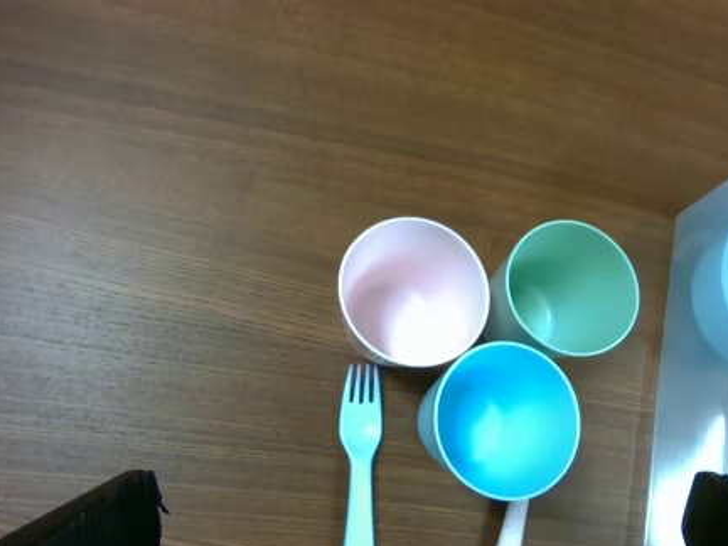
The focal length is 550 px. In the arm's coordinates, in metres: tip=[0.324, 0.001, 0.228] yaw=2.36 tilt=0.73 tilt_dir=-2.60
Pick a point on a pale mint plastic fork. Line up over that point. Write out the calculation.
Pale mint plastic fork: pixel (363, 413)
Spot straight below the gripper: (336, 459)
Offset right in the picture ≈ 0.014 m
Offset up in the picture ≈ 0.027 m
Picture right, in the arm's axes = (cos(yaw), sin(yaw)) = (cos(2.36), sin(2.36)) = (-0.710, 0.704)
Picture up, in the arm's axes = (-sin(yaw), cos(yaw)) = (-0.704, -0.710)
Move = offset right * picture right + offset up * picture up = 0.014 * (-0.710, 0.704) + 0.027 * (-0.704, -0.710) = (-0.029, -0.009) m
Goal = tip + move = (0.324, 0.001) + (-0.029, -0.009) = (0.295, -0.008) m
Distance to move = sqrt((-0.029)^2 + (-0.009)^2) = 0.030 m
Lined up before moving (within 0.02 m)? 0.030 >= 0.02, so no
